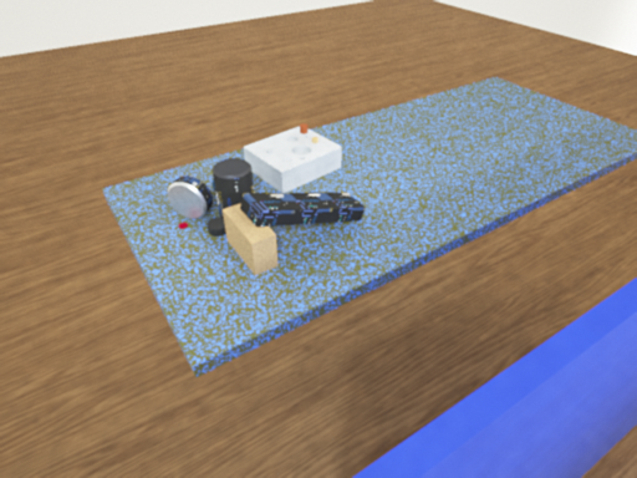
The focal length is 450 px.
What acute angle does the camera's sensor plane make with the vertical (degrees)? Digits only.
39
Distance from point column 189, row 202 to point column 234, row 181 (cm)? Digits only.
11.1
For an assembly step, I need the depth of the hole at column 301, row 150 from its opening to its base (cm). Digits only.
1.4
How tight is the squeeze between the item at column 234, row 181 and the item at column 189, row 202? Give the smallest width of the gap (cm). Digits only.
0.8
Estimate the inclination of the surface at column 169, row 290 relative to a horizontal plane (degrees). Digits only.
0
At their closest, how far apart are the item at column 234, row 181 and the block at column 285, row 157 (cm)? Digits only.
7.8
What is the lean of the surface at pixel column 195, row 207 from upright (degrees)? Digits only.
0
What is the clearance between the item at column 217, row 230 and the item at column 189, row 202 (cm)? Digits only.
1.8
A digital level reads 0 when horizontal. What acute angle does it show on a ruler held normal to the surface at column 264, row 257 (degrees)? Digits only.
0
